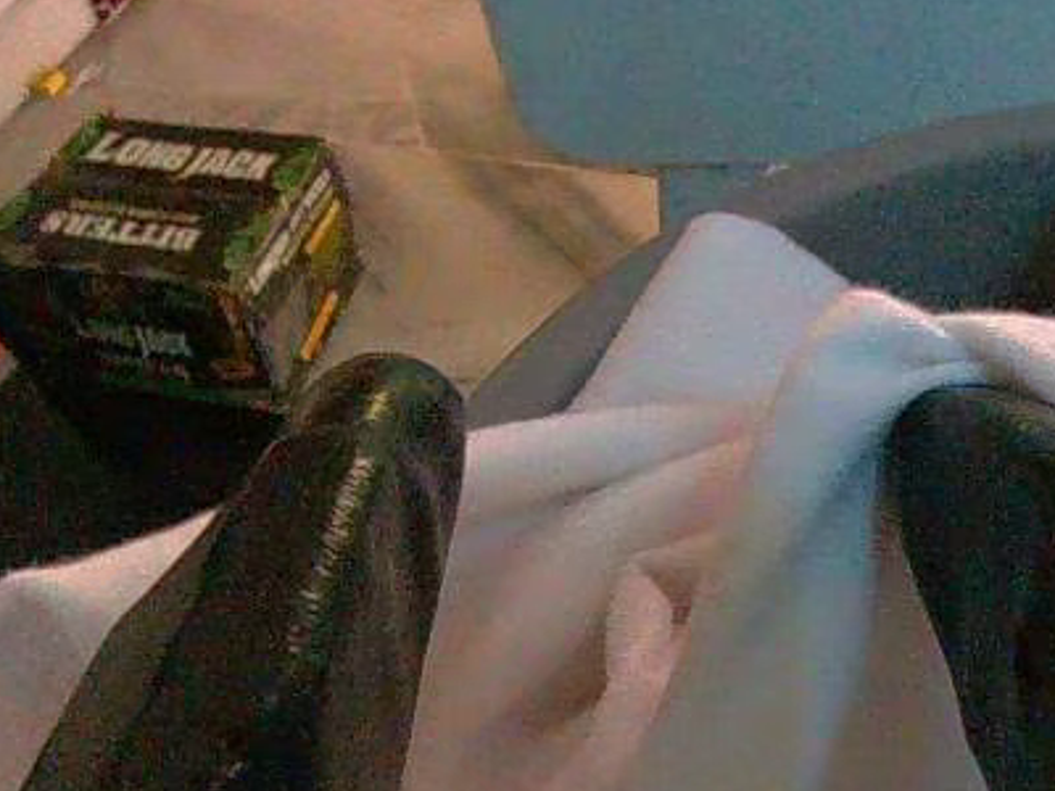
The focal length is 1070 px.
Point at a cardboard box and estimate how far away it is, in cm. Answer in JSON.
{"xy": [188, 251], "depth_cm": 85.2}
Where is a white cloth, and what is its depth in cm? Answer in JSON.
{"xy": [692, 773], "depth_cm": 9.3}
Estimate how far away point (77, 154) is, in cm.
93.6
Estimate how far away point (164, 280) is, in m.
0.837
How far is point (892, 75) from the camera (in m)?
0.395
